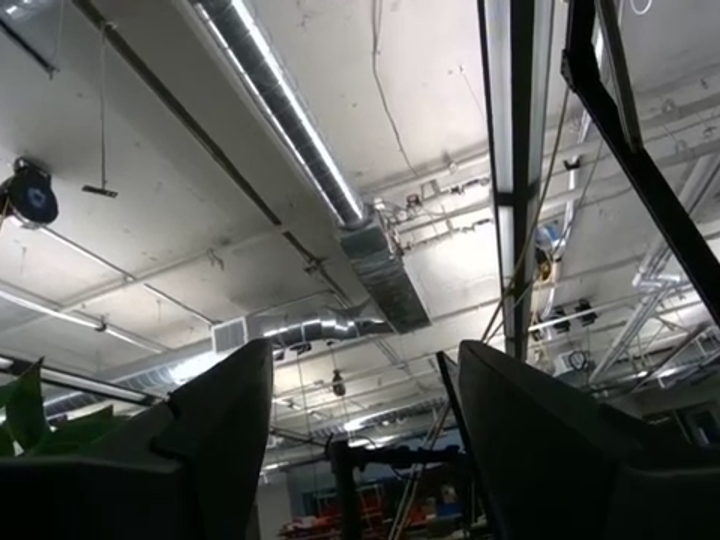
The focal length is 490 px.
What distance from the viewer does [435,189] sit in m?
3.018

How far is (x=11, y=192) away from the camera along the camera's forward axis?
7.237ft

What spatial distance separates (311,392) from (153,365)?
198.6 cm

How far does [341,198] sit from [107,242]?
151.4 centimetres

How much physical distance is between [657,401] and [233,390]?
6.328 meters

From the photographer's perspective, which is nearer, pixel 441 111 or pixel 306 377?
pixel 441 111

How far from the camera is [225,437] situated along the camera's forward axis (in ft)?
0.223

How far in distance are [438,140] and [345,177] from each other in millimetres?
603

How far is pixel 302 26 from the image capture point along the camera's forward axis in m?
2.003

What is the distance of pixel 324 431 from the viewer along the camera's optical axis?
5.742 meters

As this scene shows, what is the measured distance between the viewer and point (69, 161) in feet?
7.599

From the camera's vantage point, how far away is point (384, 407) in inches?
228.41

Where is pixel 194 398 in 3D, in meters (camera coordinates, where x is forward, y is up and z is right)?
(0.073, -0.020, -0.026)

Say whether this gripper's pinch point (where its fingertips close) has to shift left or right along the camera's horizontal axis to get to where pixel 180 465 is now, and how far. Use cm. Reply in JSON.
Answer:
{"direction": "left", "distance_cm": 2.2}

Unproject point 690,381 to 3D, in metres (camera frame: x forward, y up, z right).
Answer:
(5.349, -1.181, 3.472)

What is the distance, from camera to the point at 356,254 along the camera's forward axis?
3.019 meters

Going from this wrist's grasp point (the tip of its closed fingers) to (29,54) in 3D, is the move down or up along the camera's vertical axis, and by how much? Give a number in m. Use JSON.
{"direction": "up", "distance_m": 0.834}

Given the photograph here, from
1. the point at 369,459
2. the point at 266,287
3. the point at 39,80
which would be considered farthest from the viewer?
the point at 266,287

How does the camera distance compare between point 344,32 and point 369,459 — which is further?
point 344,32

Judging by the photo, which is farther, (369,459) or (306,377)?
(306,377)

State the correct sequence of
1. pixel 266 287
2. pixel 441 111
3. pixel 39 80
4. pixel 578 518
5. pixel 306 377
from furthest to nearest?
pixel 306 377 → pixel 266 287 → pixel 441 111 → pixel 39 80 → pixel 578 518

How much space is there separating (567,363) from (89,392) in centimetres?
481.3

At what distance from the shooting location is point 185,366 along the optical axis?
3671 mm

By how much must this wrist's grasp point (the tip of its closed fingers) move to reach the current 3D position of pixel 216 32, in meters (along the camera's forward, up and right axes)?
(1.468, 0.809, -0.478)

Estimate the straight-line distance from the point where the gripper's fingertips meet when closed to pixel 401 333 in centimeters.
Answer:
386.5

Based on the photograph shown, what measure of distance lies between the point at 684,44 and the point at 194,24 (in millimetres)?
2373

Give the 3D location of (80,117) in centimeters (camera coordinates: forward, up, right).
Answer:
(212.8, 70.0, -128.6)
